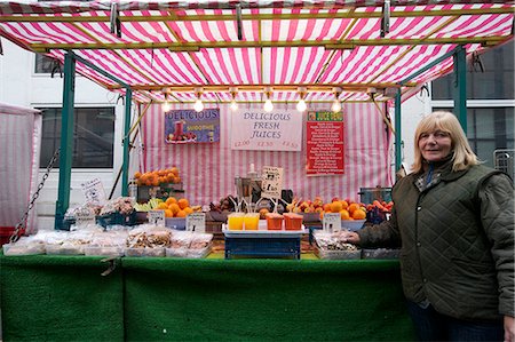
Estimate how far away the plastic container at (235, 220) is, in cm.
265.4
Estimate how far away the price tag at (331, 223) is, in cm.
299.2
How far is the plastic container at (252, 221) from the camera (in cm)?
266.2
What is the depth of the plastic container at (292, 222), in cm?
262.7
